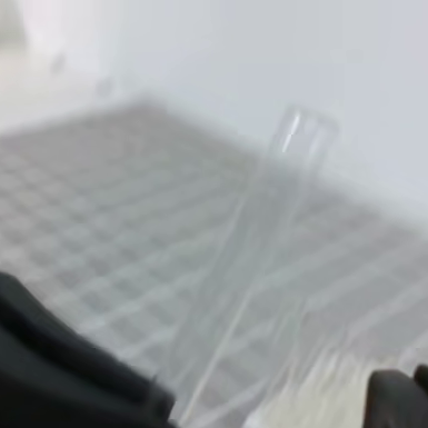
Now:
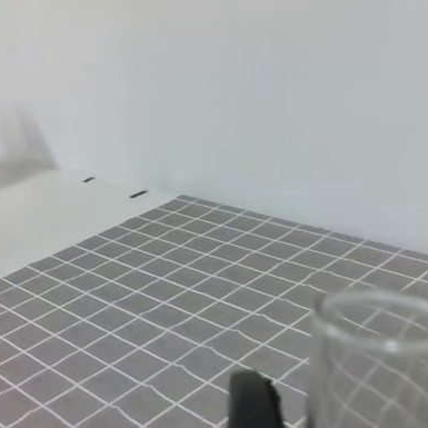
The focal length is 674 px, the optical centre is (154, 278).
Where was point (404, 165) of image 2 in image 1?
[348, 109]
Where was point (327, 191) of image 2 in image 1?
[277, 122]
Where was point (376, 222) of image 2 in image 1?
[314, 159]
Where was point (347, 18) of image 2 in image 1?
out of view
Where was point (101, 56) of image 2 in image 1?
out of view
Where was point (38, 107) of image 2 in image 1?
out of view
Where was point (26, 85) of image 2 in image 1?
out of view
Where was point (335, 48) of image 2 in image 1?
out of view
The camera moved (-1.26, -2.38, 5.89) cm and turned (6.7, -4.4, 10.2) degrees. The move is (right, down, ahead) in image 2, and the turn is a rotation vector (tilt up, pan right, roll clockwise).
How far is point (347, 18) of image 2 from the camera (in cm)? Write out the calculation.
In image 1: out of view, so can't triangulate
Depth by eye ≈ 71.7 cm
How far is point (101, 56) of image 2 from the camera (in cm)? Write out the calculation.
In image 1: out of view, so can't triangulate
Depth by eye ≈ 105.1 cm
